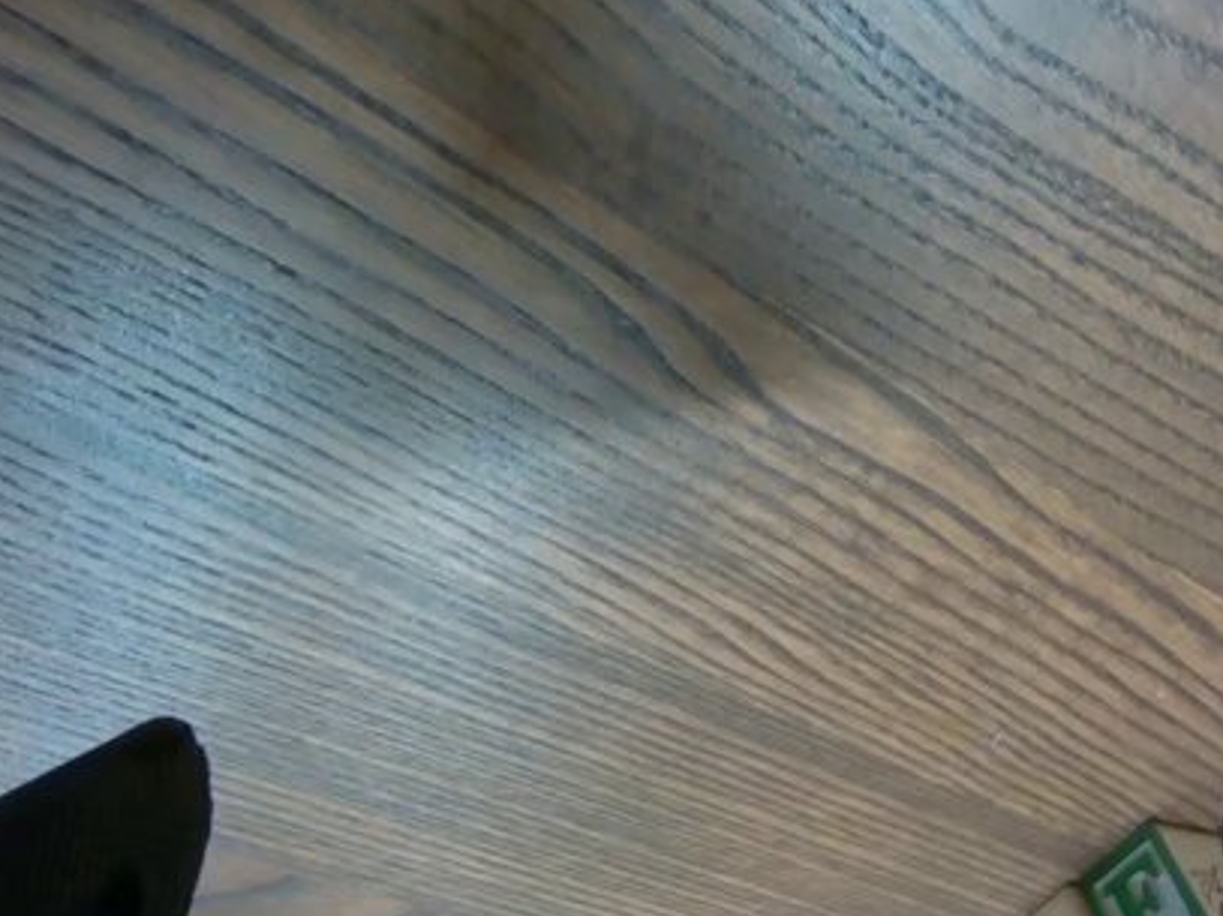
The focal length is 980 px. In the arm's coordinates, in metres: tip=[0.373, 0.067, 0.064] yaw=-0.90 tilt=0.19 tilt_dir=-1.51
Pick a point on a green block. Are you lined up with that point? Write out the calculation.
Green block: at (1143, 905)
Where the gripper would land: (628, 402)
Gap right in the picture: about 0.122 m
Gap up in the picture: about -0.148 m
Picture right, in the arm's axes = (cos(yaw), sin(yaw)) = (cos(-0.90), sin(-0.90)) = (0.622, -0.783)
Picture up, in the arm's axes = (-sin(yaw), cos(yaw)) = (0.783, 0.622)
Move = gap right * picture right + gap up * picture up = 0.122 * (0.622, -0.783) + (-0.148) * (0.783, 0.622) = (-0.040, -0.188) m
Target = tip + move = (0.373, 0.067) + (-0.040, -0.188) = (0.333, -0.121) m
Distance to move = sqrt((-0.040)^2 + (-0.188)^2) = 0.192 m
Lined up (within 0.02 m)? 0.192 >= 0.02, so no
